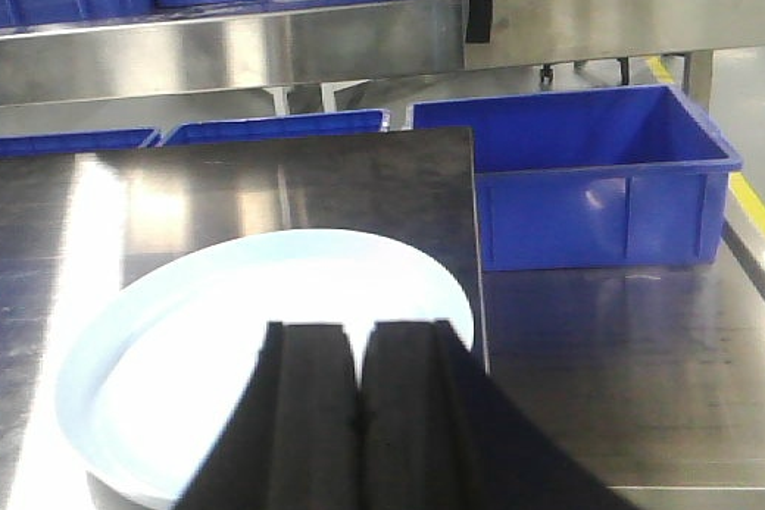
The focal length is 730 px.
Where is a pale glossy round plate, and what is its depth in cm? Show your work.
Location: (153, 376)
Edges: (69, 439), (419, 250)
Span in the image = sqrt((419 - 69)^2 + (439 - 250)^2) = 398 px
Physical span: about 18.0 cm
Depth = focal length * physical span / span in the image = 730 * 18.0 / 398 = 33.0 cm
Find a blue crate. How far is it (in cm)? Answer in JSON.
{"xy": [595, 177], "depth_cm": 105.3}
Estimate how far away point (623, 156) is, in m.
1.272
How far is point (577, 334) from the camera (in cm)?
99.0
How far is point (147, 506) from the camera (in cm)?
26.7
